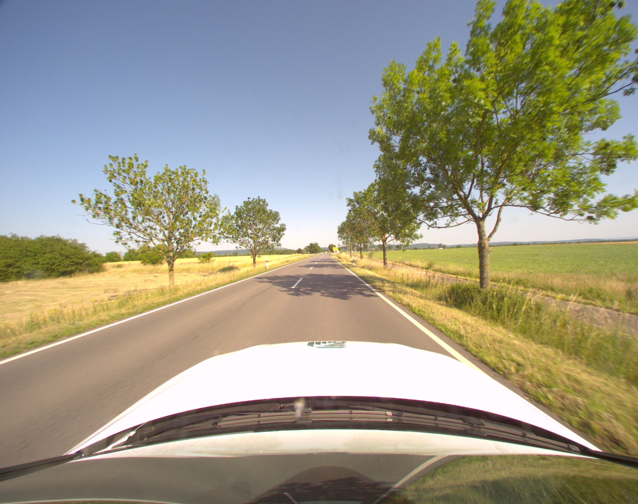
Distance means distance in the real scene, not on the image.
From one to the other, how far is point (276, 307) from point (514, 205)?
24.3 feet

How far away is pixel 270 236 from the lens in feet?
85.7

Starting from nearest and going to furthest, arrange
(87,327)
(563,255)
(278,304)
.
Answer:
1. (87,327)
2. (278,304)
3. (563,255)

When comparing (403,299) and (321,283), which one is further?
(321,283)

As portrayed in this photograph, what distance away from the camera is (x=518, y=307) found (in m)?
6.05

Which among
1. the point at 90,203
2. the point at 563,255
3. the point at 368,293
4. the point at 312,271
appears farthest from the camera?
the point at 563,255

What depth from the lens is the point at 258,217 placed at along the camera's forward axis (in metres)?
25.5

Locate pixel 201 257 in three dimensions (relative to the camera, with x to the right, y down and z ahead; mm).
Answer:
(-25312, 1458, 49673)

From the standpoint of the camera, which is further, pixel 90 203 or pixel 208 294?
pixel 90 203

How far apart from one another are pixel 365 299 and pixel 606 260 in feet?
120

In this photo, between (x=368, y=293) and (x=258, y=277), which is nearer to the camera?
(x=368, y=293)

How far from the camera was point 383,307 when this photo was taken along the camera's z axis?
6533 mm

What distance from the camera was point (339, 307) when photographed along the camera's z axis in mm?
6613

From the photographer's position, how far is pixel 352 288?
387 inches

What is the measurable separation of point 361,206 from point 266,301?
1490cm

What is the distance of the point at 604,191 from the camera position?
18.0 ft

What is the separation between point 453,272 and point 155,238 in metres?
21.1

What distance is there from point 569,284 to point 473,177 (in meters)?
8.89

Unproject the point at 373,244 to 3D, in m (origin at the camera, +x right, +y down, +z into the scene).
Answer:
(8.02, -0.89, 38.04)

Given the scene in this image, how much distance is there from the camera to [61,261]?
36191 mm

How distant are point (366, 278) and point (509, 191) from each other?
746cm

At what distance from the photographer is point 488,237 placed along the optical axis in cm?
777

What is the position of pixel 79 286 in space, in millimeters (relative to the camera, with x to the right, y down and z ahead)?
(-26859, 3849, 26273)
